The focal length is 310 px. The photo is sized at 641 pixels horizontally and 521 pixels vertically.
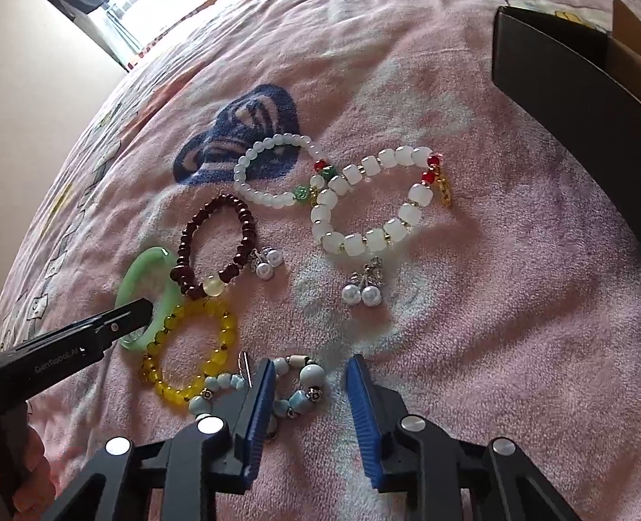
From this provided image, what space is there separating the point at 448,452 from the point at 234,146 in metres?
0.226

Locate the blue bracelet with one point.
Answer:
(298, 389)

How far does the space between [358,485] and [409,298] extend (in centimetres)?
7.4

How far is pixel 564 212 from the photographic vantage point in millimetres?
103

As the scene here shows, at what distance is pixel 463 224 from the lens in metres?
0.124

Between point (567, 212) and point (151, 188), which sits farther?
point (151, 188)

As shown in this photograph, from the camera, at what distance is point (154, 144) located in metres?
0.285

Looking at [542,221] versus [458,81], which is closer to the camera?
[542,221]

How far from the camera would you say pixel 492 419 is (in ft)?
0.264

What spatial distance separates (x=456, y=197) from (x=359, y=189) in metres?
0.050

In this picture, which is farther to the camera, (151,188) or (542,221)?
(151,188)

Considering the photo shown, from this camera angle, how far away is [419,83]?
0.165 meters

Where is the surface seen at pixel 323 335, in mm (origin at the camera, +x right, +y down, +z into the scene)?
(1, 31, 126)

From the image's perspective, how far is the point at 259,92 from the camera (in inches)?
9.24

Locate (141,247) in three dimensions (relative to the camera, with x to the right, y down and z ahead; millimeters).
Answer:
(-139, -13, 214)

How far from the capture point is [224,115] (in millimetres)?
240

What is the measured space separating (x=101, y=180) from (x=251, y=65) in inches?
10.97

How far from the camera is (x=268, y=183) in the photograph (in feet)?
0.616
